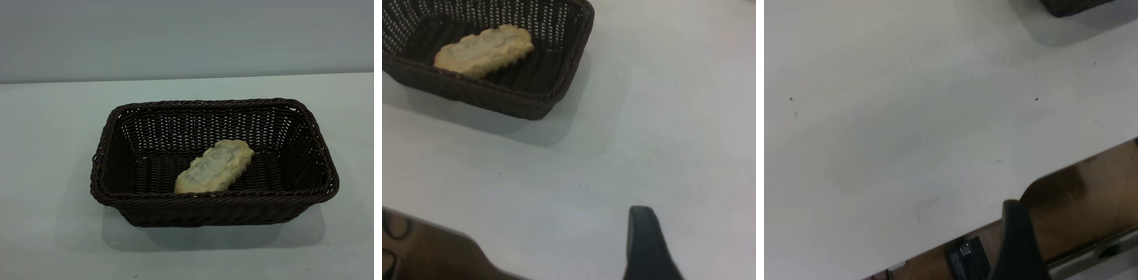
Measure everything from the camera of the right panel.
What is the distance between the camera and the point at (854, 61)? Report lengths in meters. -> 0.447 meters.
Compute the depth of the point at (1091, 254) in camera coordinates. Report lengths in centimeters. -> Roughly 101.8 centimeters from the viewpoint.
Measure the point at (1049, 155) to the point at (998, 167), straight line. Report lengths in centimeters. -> Looks like 6.2 centimeters.
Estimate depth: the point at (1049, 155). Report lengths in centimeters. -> I'd say 41.6 centimeters.
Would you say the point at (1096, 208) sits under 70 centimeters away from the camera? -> No
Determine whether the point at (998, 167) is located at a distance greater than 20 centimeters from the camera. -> Yes
